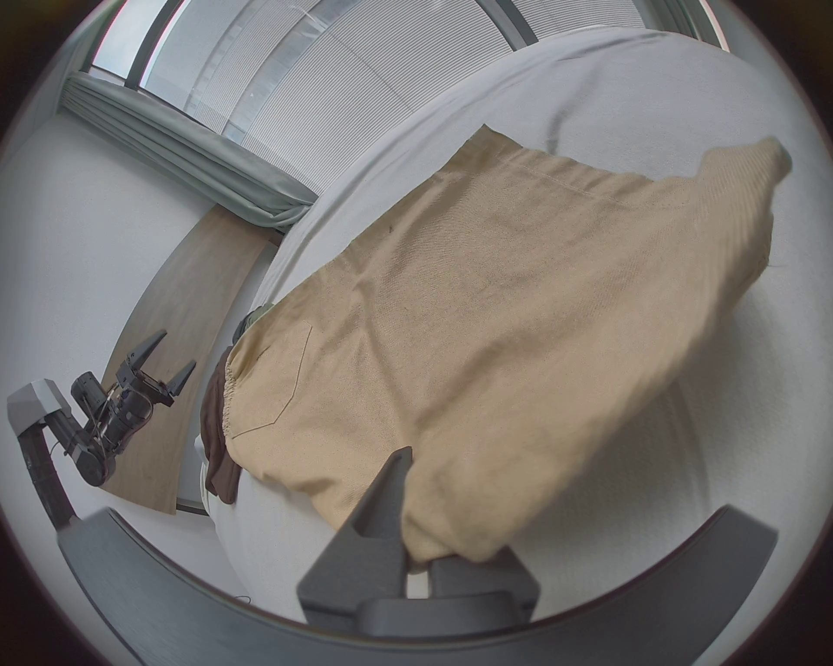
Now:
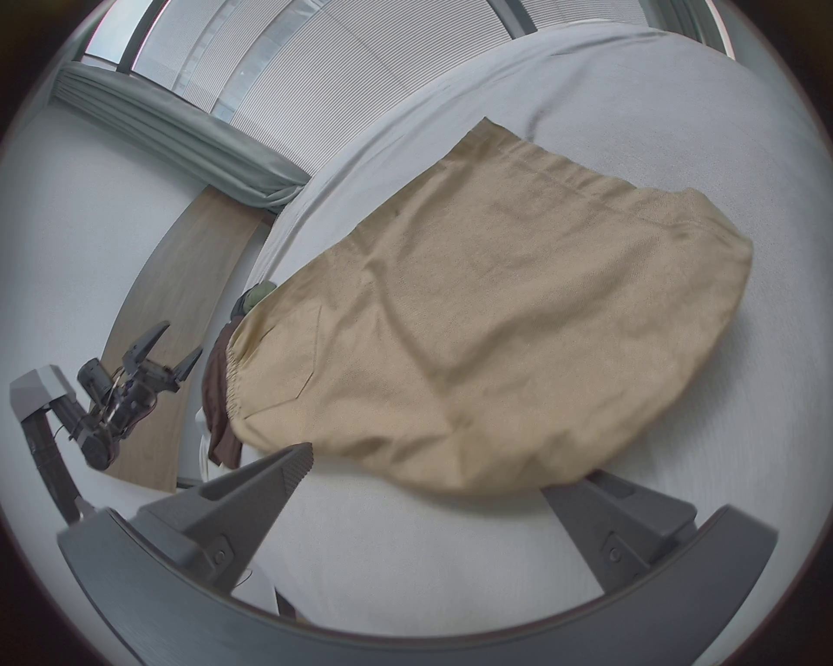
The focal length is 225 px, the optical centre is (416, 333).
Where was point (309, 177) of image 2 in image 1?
[316, 197]
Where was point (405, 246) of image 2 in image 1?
[398, 264]
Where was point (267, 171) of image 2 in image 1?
[274, 190]
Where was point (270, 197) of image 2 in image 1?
[278, 217]
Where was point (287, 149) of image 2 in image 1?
[295, 170]
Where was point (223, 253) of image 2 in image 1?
[230, 271]
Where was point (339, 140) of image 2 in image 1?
[345, 161]
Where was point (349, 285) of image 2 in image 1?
[340, 307]
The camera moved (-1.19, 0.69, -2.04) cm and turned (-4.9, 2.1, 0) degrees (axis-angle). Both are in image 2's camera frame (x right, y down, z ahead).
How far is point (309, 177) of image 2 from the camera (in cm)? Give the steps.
In image 1: (316, 197)
Lens distortion: too large to triangulate
Estimated depth: about 104.4 cm
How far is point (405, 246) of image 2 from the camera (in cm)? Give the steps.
In image 1: (398, 264)
Lens distortion: small
With the camera's turn undone = (398, 264) rotated by (4.9, -2.1, 0) degrees = (389, 242)
Parallax in x = 389 - 405 = -16 px
Pixels from centre = 389 - 416 = -27 px
Depth = (focal length * move right - pixels from centre * move ahead) / parallax = (225 * (-1.19) - (-27) * (-2.04)) / (-16) = (-267.75 - 55.08) / (-16) = -322.83 / (-16) = 20.2 cm
